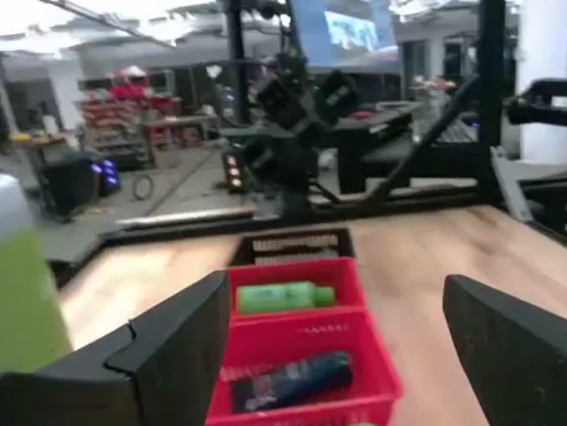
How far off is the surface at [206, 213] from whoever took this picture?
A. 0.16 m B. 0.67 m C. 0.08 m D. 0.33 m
B
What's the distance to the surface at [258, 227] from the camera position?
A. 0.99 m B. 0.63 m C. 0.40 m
B
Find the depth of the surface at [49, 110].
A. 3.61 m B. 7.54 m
A
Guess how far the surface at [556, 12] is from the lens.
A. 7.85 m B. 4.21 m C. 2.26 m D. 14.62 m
C
